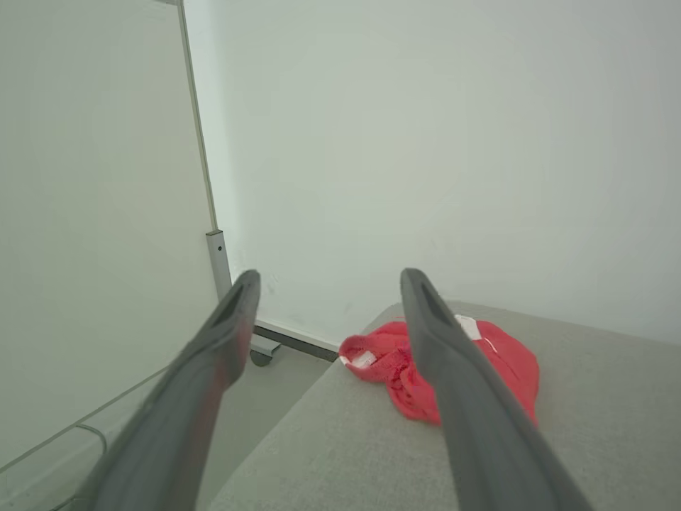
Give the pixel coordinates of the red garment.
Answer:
(509, 370)

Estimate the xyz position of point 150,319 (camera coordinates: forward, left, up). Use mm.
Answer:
(792, 454, -152)

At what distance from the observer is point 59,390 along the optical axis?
2.077 feet

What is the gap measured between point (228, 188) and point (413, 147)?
1.714 feet

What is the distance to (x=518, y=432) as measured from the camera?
61 millimetres

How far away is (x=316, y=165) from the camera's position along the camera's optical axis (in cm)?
79.0

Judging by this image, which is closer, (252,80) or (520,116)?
(520,116)

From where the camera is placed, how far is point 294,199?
84.7cm

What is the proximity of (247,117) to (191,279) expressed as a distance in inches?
17.15

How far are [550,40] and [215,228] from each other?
0.813 metres

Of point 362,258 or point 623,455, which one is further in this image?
point 362,258

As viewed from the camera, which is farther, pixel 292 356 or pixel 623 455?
pixel 292 356

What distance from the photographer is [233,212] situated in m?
0.960

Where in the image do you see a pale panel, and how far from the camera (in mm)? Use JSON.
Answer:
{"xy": [13, 213], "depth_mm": 540}

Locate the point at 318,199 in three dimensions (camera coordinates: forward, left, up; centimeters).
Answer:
(81.0, 5.1, 13.2)

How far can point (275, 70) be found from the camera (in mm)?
778

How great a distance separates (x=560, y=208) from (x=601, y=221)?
0.063 metres

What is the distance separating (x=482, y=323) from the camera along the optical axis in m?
0.452

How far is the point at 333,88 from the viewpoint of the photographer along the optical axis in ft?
2.367
